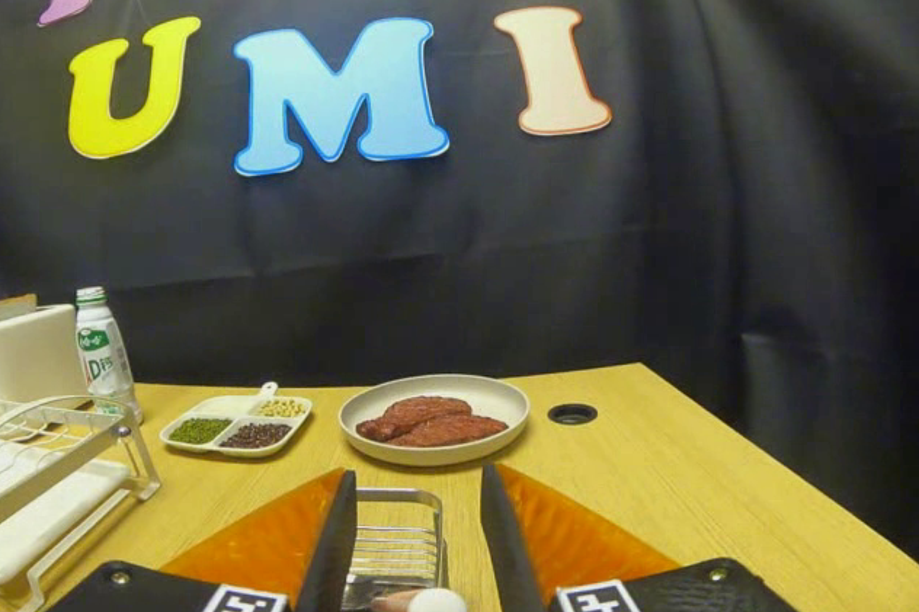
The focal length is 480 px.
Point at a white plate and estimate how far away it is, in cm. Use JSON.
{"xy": [492, 396], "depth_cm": 53.9}
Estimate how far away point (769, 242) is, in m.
0.620
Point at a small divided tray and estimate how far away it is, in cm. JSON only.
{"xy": [233, 407], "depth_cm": 54.9}
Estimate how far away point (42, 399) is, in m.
0.451
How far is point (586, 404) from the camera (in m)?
0.518
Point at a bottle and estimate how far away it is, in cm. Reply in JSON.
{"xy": [98, 330], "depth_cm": 46.9}
